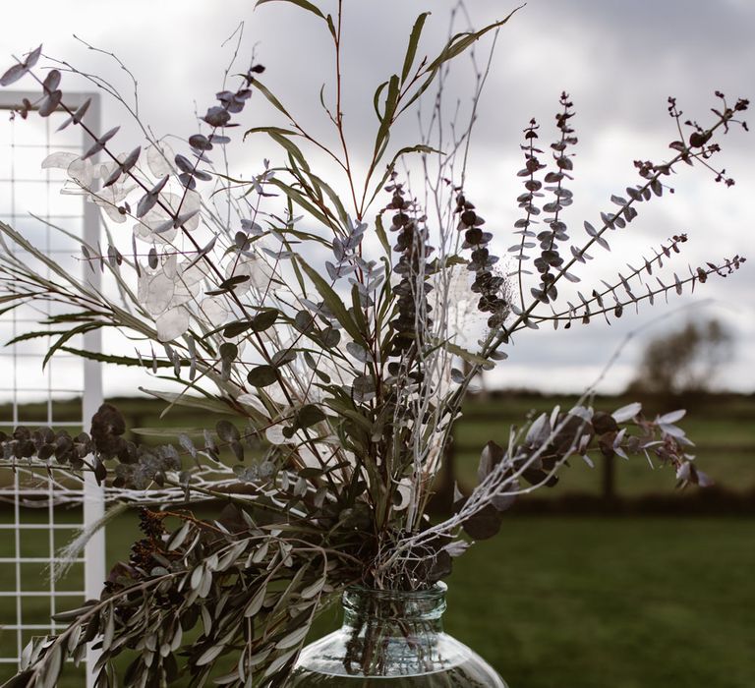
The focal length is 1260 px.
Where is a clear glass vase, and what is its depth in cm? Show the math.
Pixel: (393, 646)
Endpoints: (305, 648), (492, 667)
Size in pixels = √((492 - 305)² + (667 - 648)²) = 188 px
True size ≈ 19.6 cm
Distance from the camera = focal length × true size / size in pixels = 1260 × 19.6 / 188 = 131.4 cm
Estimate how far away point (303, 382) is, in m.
1.402
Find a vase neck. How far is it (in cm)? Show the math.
Pixel: (395, 610)
Endpoints: (343, 609), (444, 610)
Size in pixels = √((444 - 343)² + (610 - 609)²) = 101 px
True size ≈ 10.6 cm
Distance from the camera = focal length × true size / size in pixels = 1260 × 10.6 / 101 = 132.2 cm
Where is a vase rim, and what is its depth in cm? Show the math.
Pixel: (401, 593)
Endpoints: (345, 591), (445, 592)
Size in pixels = √((445 - 345)² + (592 - 591)²) = 100 px
True size ≈ 10.4 cm
Distance from the camera = focal length × true size / size in pixels = 1260 × 10.4 / 100 = 131.0 cm
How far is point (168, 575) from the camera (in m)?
1.275
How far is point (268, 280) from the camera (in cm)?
136.3
